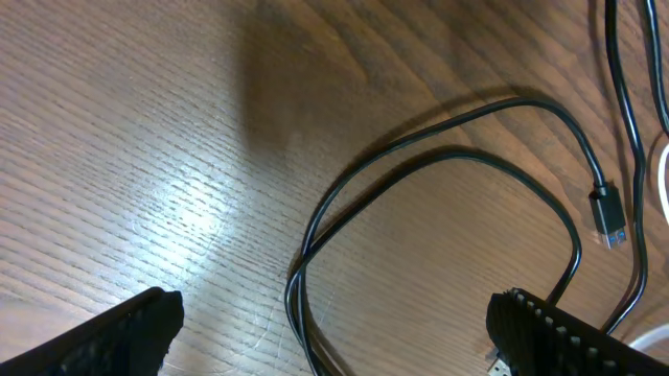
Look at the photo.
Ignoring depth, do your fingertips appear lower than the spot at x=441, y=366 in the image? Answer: No.
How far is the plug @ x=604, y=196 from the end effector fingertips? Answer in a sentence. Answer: I'd put it at 19.4 centimeters.
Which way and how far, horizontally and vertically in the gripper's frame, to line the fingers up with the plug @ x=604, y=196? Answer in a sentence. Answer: The gripper should go 16.1 centimeters right and 2.1 centimeters down.
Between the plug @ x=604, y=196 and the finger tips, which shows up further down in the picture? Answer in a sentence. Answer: In the picture, the finger tips appear further down.
